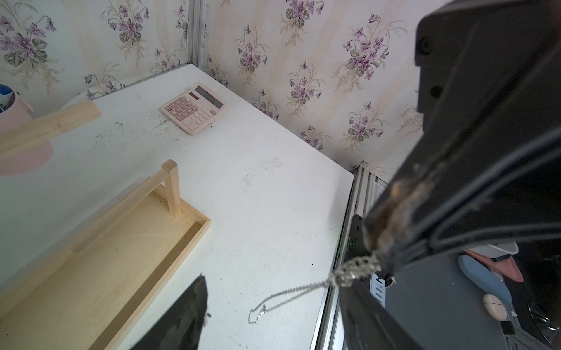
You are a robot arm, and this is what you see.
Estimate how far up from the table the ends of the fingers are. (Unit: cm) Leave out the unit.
32
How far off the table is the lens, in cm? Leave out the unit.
42
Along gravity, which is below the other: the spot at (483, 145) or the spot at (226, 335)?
spot at (226, 335)
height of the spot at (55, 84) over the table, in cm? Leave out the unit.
3
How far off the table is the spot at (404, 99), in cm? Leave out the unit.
25
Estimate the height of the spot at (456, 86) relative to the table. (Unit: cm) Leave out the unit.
41
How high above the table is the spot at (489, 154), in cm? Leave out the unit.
41
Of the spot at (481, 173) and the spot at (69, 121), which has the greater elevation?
spot at (481, 173)
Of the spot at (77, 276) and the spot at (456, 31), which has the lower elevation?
spot at (77, 276)
